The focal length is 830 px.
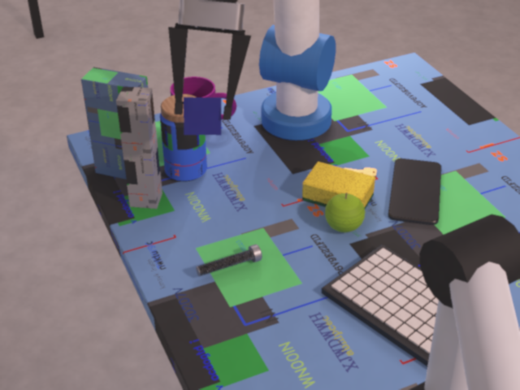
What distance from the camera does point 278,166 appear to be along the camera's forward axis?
1.385 metres

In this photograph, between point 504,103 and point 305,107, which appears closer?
point 305,107

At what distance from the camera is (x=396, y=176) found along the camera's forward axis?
1.346 meters

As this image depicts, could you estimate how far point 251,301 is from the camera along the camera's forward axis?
44.71 inches

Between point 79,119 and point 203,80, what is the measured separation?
1685mm

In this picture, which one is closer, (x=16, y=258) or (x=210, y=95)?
(x=210, y=95)

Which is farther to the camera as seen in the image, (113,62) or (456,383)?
(113,62)

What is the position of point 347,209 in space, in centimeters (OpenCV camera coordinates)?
(12.8, 2.1, 121.4)

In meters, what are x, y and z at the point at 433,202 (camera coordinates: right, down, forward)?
(0.271, 0.012, 1.292)

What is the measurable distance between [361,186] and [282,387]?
0.385 m

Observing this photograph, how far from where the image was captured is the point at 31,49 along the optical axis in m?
3.480

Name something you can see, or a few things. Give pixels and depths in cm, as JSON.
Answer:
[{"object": "box", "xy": [140, 146], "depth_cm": 122.6}, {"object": "phone", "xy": [415, 192], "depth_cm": 131.4}]

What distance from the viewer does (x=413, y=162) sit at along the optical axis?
1378 mm

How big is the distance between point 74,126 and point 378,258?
205.3 cm

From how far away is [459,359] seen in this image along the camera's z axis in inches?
28.01

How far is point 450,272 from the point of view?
650 mm

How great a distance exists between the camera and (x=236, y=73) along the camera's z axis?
1080mm

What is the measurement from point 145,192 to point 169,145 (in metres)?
0.088
